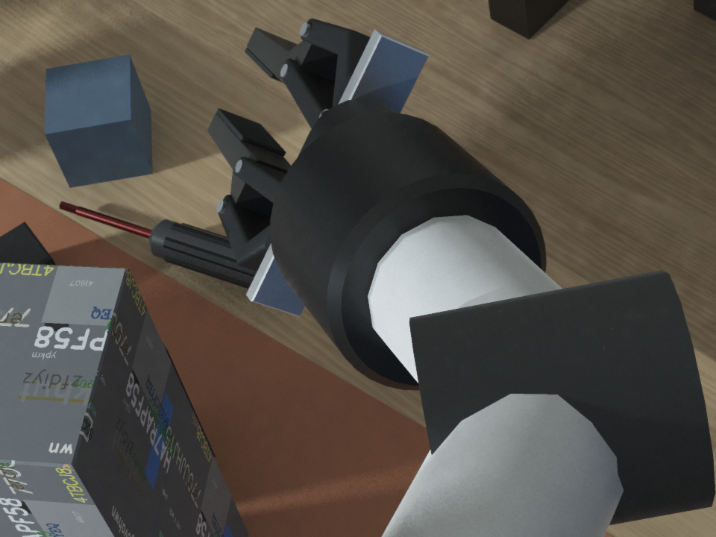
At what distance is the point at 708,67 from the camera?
194.9cm

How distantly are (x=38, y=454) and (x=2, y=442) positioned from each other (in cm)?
1.3

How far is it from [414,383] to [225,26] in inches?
65.12

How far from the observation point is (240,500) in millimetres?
747

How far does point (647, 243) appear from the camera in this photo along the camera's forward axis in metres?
1.827

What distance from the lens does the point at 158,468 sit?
59.9cm

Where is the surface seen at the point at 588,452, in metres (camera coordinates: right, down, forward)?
(0.050, 0.040, 0.383)

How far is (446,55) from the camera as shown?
201.8 cm

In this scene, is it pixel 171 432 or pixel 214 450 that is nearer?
pixel 171 432

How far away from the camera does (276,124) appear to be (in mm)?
865

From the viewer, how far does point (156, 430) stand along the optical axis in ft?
1.955

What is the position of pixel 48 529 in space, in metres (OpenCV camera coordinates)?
(-0.099, 0.084, 0.562)

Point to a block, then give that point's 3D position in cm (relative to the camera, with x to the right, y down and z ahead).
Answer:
[98,121], at (-12.2, -6.9, 82.8)

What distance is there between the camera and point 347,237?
0.462 meters

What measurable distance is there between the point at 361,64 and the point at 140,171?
33.9 cm

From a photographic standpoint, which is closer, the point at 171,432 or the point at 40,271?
the point at 40,271

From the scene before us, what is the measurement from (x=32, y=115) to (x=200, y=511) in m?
0.315
